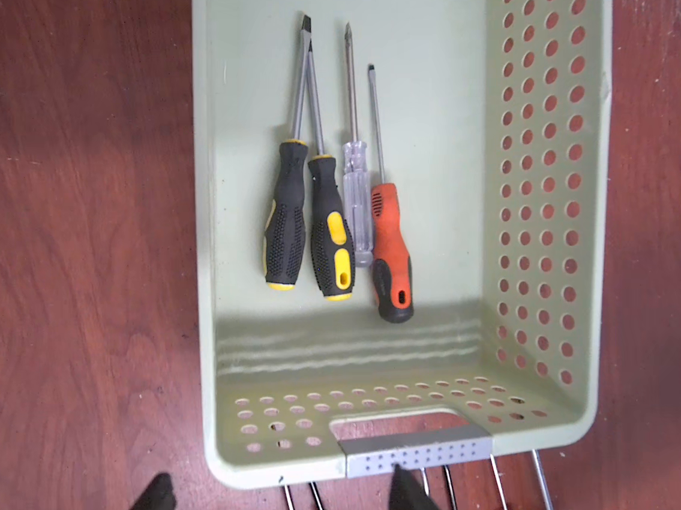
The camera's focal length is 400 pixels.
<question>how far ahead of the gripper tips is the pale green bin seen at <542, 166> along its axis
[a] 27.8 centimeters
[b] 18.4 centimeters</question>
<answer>[b]</answer>
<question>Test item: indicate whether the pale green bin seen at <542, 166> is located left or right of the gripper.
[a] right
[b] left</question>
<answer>[a]</answer>
